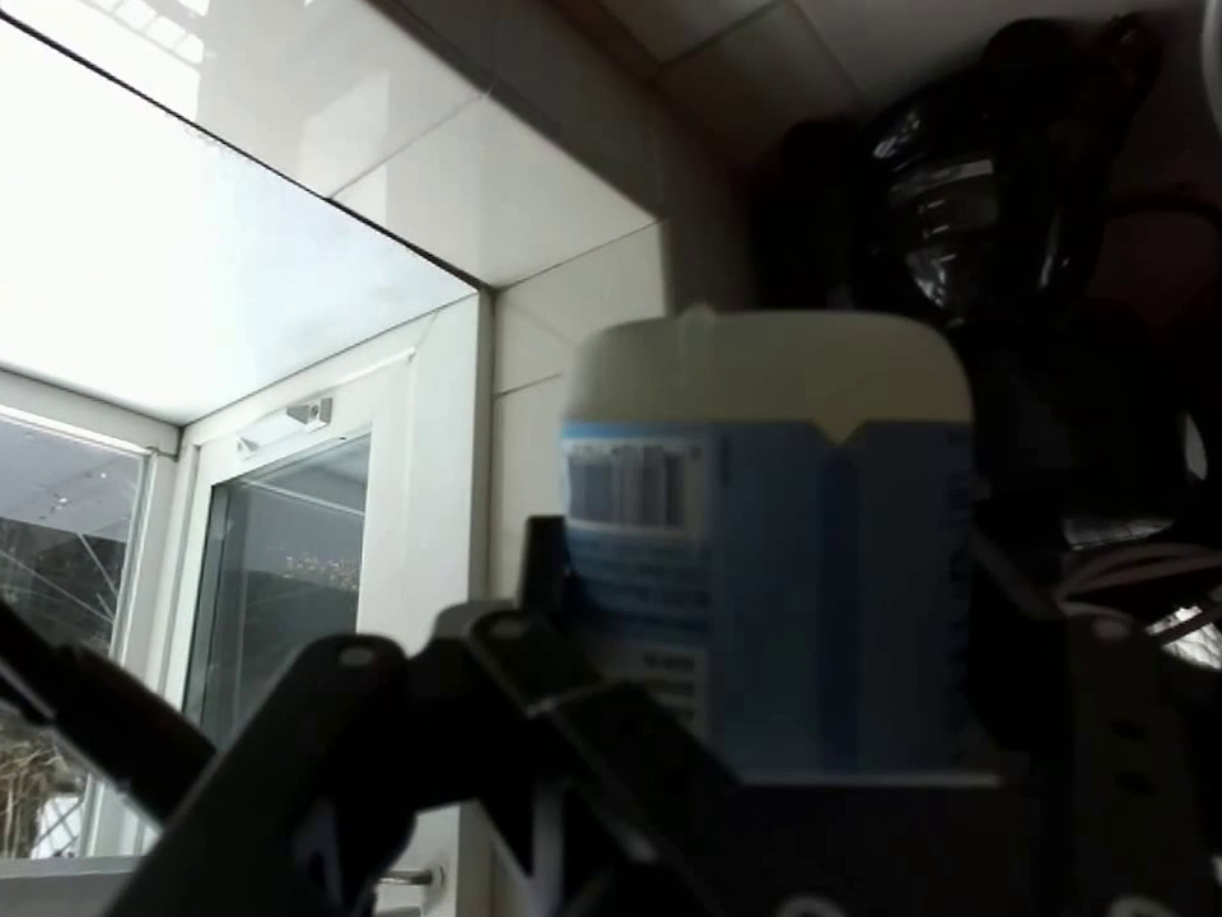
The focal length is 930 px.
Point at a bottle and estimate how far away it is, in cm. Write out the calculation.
Position in the image: (764, 511)
Endpoints: (572, 562), (963, 538)
Size in pixels = sqrt((963 - 572)^2 + (562 - 538)^2) = 392 px
Actual size: about 5.6 cm
Depth = focal length * actual size / size in pixels = 930 * 5.6 / 392 = 13.3 cm
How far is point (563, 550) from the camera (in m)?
0.15
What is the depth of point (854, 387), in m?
0.13
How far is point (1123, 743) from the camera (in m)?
0.09
